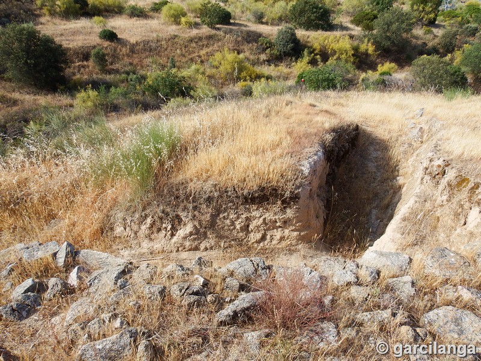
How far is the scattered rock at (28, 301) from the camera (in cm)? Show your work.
Edge pixels: (14, 297), (39, 306)
Actual size: about 25.4 cm
Size in pixels = sqrt((39 - 14)^2 + (306 - 297)^2) = 27 px
Focal length: about 270 px
Distance = focal length * actual size / size in pixels = 270 * 25.4 / 27 = 254.0 cm
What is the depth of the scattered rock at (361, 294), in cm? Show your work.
Edge pixels: (349, 292), (370, 292)
Actual size: about 20.9 cm
Size in pixels = 370 - 349 = 21 px
Distance = focal length * actual size / size in pixels = 270 * 20.9 / 21 = 268.7 cm
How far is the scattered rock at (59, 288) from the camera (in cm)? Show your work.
Edge pixels: (47, 288), (70, 288)
Actual size: about 23.3 cm
Size in pixels = 70 - 47 = 23 px
Distance = focal length * actual size / size in pixels = 270 * 23.3 / 23 = 273.5 cm
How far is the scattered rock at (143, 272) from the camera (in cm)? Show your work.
Edge pixels: (133, 273), (156, 273)
Actual size: about 25.1 cm
Size in pixels = 156 - 133 = 23 px
Distance = focal length * actual size / size in pixels = 270 * 25.1 / 23 = 294.7 cm
